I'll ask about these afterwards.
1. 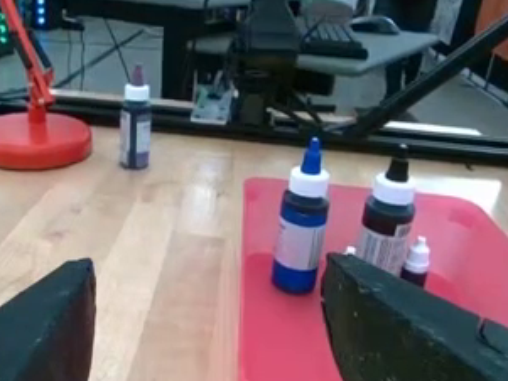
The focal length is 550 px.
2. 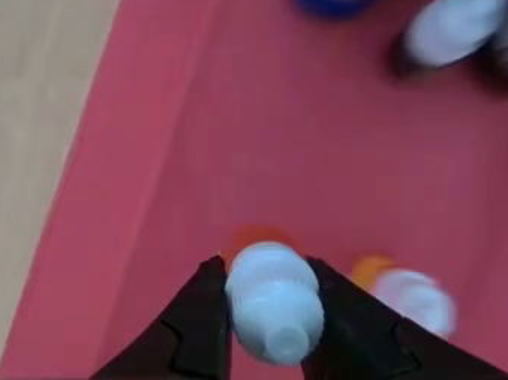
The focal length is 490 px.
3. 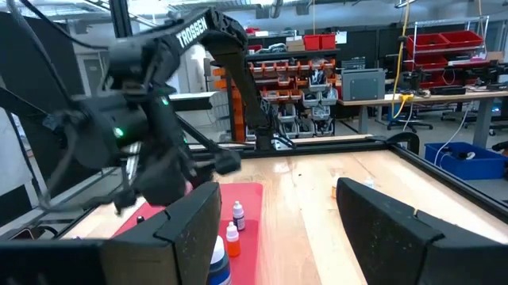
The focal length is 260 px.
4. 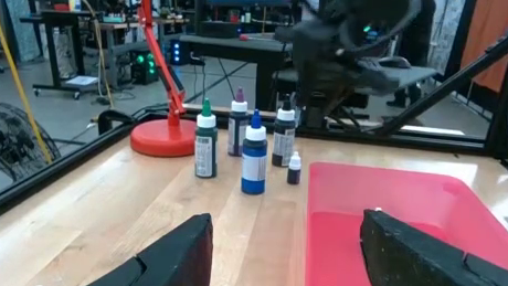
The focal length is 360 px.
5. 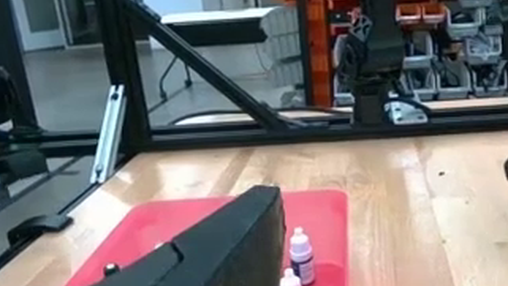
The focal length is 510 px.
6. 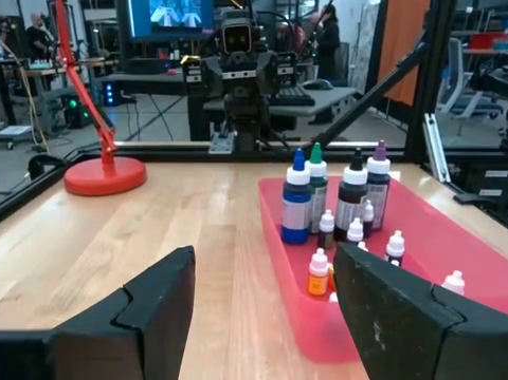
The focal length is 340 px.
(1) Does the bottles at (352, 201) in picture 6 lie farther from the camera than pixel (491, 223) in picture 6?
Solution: Nope.
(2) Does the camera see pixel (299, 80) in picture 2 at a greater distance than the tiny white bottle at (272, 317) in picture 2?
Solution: Yep.
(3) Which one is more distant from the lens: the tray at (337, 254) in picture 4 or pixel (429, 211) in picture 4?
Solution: Pixel (429, 211) in picture 4 lies farther out.
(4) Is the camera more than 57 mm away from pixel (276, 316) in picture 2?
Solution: Yep.
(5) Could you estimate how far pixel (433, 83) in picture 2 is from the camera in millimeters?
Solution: I'd estimate 182 mm.
